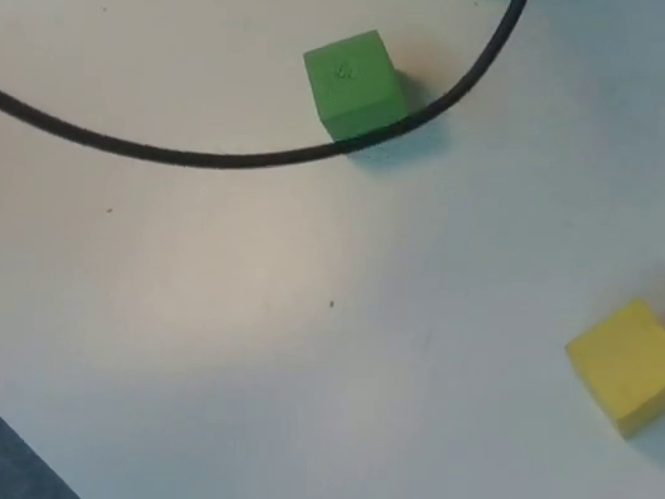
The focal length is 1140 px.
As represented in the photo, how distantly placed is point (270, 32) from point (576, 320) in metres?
0.206

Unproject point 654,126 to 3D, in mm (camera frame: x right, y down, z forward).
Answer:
(136, -52, 474)

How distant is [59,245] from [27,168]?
4.6 cm

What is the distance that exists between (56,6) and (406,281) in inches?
9.37

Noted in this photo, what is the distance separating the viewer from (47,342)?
1.713ft

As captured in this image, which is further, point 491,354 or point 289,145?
point 289,145

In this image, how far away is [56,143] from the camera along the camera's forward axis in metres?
0.560

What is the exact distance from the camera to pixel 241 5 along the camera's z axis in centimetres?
56.0

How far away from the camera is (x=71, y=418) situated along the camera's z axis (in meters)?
0.506

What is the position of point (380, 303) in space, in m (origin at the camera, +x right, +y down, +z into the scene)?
(0.020, 0.023, 0.481)

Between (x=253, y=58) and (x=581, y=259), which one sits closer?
(x=581, y=259)

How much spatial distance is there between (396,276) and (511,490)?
0.103m

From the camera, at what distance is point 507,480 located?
438 millimetres

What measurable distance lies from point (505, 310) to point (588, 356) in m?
0.059

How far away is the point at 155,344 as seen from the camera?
0.506m

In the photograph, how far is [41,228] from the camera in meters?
0.545

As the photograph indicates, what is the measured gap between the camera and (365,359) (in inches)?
18.67

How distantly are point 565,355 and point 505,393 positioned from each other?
28mm

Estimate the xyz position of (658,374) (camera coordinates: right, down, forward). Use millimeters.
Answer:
(116, 45, 401)

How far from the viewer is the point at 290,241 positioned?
1.656 ft
